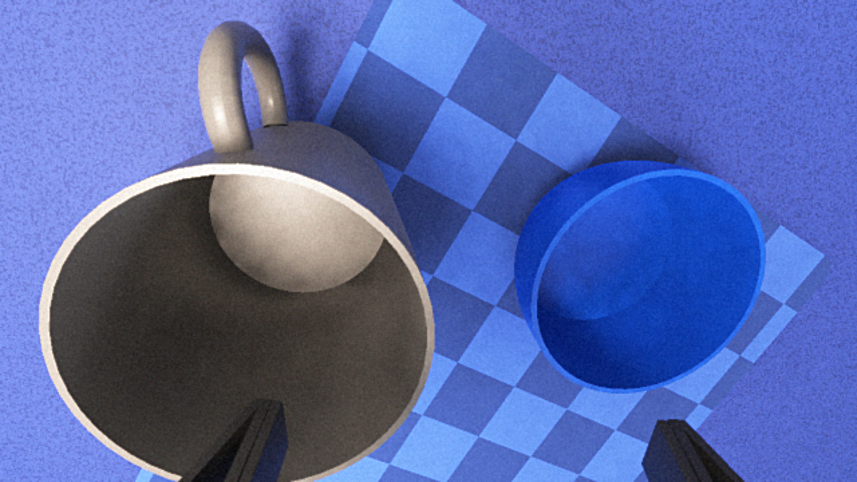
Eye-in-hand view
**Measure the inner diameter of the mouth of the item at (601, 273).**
Approx. 10 centimeters.

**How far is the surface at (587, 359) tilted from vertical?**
Approx. 7°.

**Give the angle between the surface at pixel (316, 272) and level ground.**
Approx. 0°.

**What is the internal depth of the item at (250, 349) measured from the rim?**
Approx. 12 centimeters.

